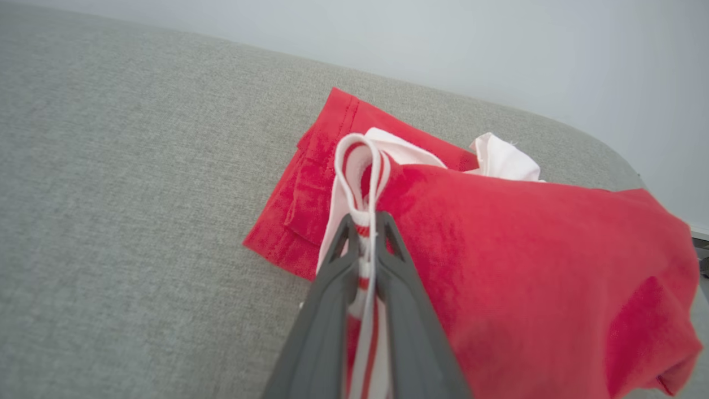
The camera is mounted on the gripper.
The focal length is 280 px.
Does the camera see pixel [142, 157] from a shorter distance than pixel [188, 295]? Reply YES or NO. NO
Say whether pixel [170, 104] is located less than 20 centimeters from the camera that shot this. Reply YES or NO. YES
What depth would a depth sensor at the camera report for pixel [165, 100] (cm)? 15.2 centimeters
